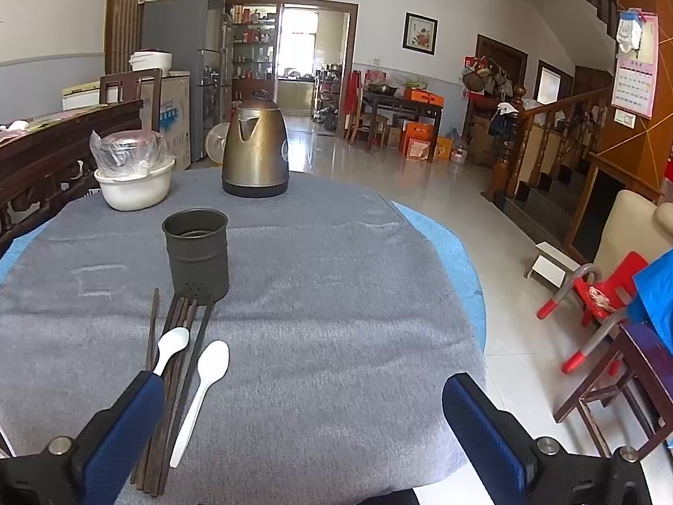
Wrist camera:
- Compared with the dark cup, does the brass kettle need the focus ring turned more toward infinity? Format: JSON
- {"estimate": "yes"}
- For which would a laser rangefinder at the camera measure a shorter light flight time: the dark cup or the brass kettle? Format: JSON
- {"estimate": "the dark cup"}
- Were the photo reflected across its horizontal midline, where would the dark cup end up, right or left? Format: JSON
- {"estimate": "left"}
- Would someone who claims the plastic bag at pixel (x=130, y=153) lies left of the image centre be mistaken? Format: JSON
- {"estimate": "no"}
